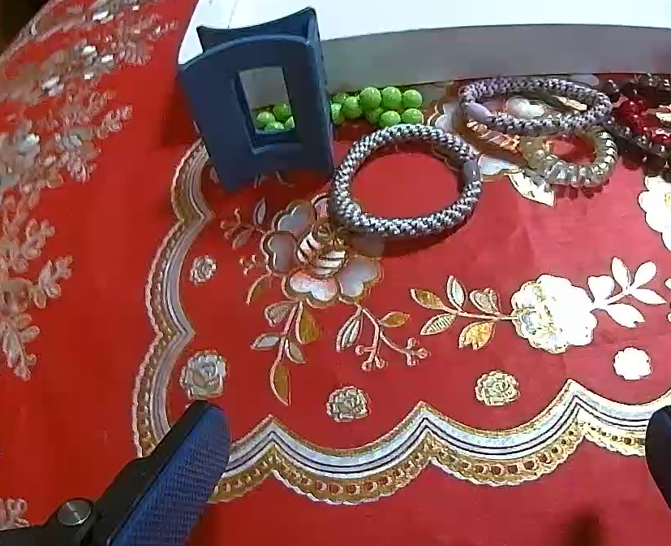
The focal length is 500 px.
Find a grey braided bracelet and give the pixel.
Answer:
[404, 181]

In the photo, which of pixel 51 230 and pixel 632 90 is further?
pixel 51 230

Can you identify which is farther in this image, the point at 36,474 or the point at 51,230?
the point at 51,230

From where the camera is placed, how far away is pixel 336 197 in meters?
0.18

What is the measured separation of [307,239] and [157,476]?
0.11 metres

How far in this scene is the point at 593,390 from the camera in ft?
0.44

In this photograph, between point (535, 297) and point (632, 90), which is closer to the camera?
point (535, 297)

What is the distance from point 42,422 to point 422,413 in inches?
5.45

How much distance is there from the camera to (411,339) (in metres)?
0.15

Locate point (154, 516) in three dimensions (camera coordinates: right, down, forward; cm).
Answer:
(-3.6, 4.5, 8.3)

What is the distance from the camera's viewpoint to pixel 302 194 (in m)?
0.20

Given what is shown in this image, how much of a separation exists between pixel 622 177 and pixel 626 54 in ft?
0.27

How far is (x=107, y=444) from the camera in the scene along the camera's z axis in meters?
0.15

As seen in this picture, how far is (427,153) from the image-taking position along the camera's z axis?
0.655 feet

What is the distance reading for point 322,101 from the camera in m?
0.17

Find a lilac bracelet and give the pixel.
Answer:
[533, 104]

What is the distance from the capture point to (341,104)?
21.2cm

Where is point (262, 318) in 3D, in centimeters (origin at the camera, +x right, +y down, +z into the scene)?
(-2.5, 1.5, 16.8)

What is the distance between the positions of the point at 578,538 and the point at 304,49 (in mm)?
169
